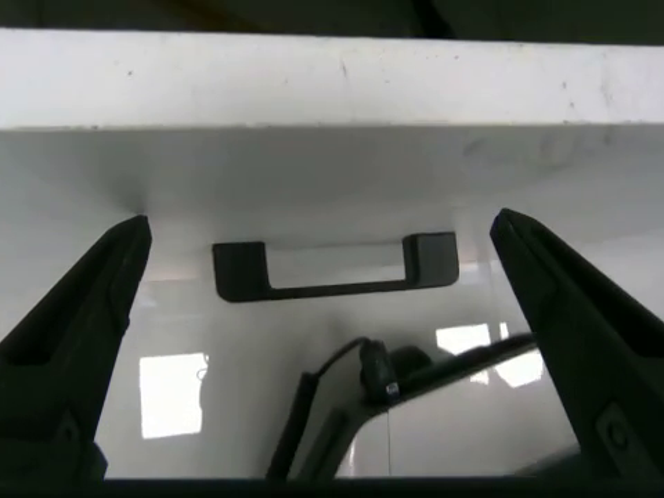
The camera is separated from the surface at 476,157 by 107 millimetres.
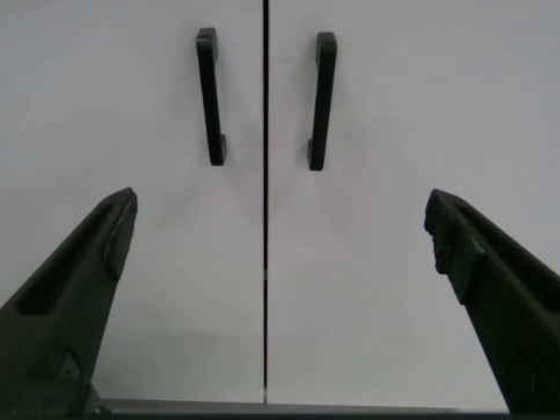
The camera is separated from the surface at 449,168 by 341 millimetres.
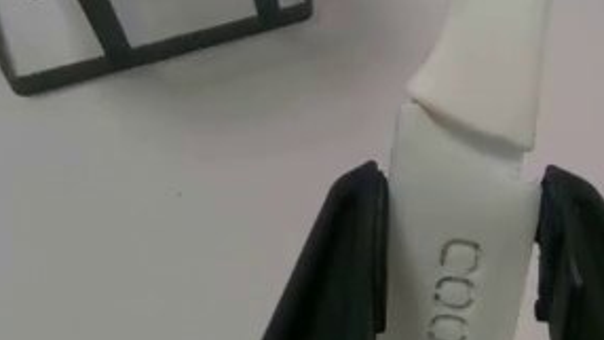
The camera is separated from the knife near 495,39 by 100 millimetres.
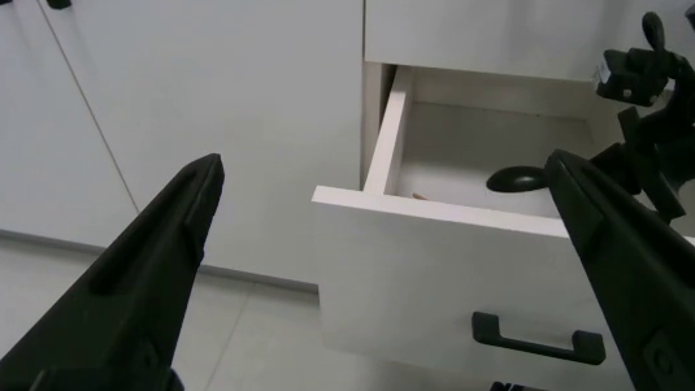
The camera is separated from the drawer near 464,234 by 273 millimetres.
